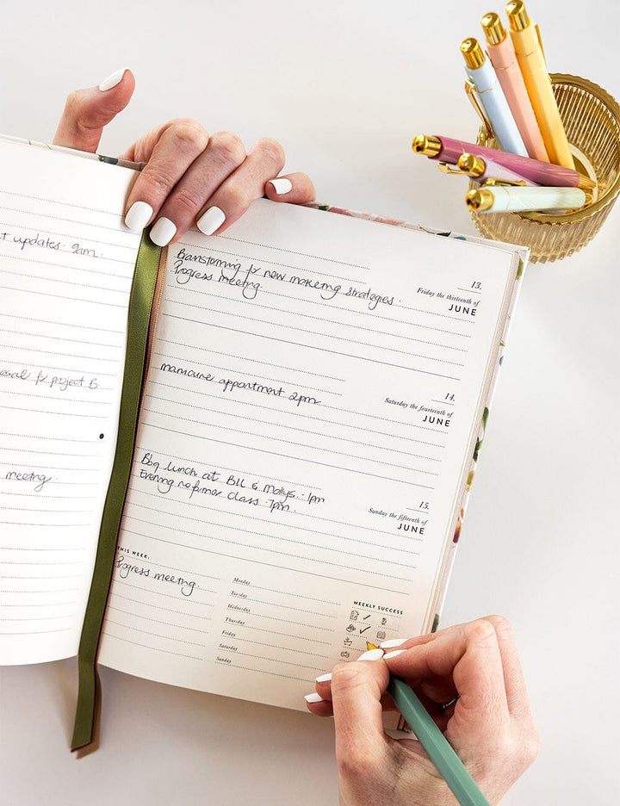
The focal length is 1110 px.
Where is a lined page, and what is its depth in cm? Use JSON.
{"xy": [300, 446], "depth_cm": 48.6}
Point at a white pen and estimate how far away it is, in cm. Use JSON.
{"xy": [524, 199], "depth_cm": 48.0}
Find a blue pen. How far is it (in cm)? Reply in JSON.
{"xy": [492, 98], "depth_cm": 47.7}
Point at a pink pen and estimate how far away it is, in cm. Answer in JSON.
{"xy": [504, 158], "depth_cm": 49.2}
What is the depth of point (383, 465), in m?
0.487
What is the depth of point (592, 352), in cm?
54.6
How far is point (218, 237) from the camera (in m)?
0.484
